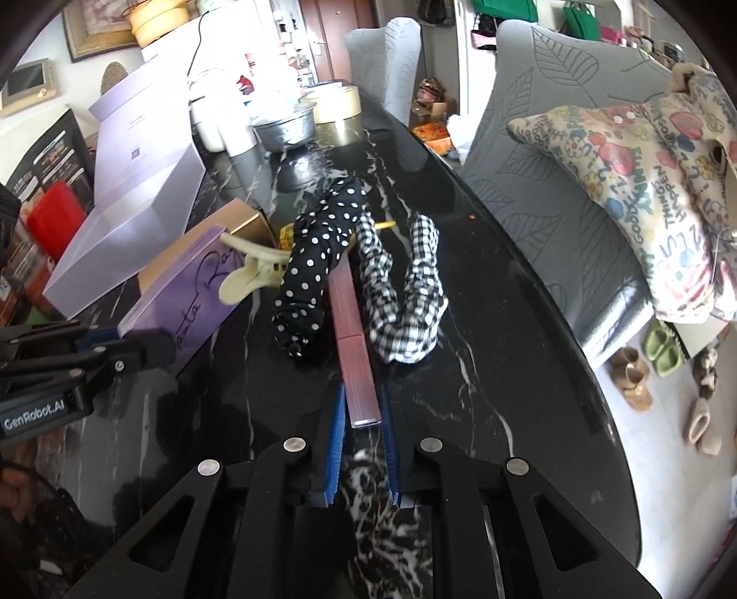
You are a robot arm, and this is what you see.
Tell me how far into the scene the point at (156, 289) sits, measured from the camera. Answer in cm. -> 12.7 cm.
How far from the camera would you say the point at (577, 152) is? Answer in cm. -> 15.9 cm.
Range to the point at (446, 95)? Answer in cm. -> 168.1 cm.
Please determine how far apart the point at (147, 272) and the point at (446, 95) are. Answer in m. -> 2.429 m.
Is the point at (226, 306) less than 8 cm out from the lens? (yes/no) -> No.
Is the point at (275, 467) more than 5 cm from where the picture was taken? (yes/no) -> Yes.
